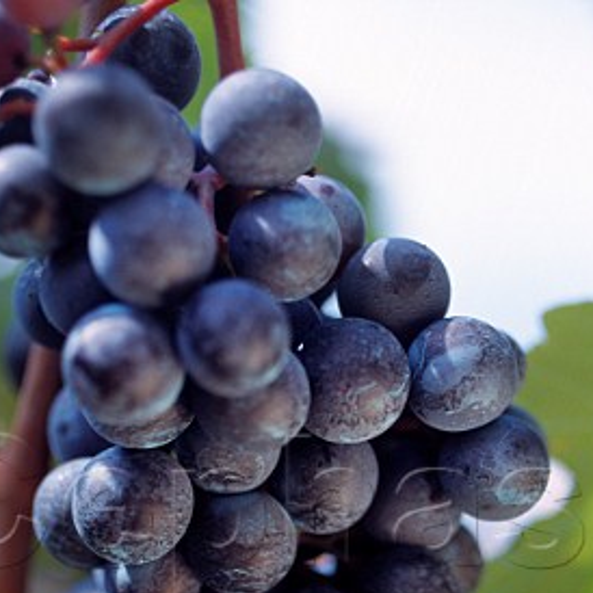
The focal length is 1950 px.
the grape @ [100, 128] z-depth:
0.206 m
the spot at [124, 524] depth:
0.227 m
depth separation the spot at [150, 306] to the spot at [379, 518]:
0.036 m
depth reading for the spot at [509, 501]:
0.241 m
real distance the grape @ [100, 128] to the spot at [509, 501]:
0.071 m
